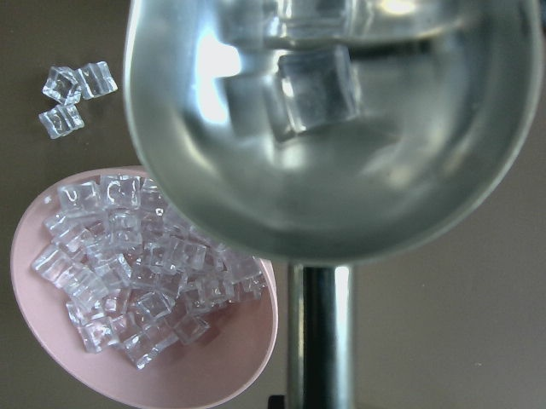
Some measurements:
1. With the gripper at the image centre, which of its sides is more likely to bump the ice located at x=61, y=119, left or right?
Left.
2. If the camera pans right, does the ice leave the frame earlier or later than whatever is at the centre right now?
Earlier.
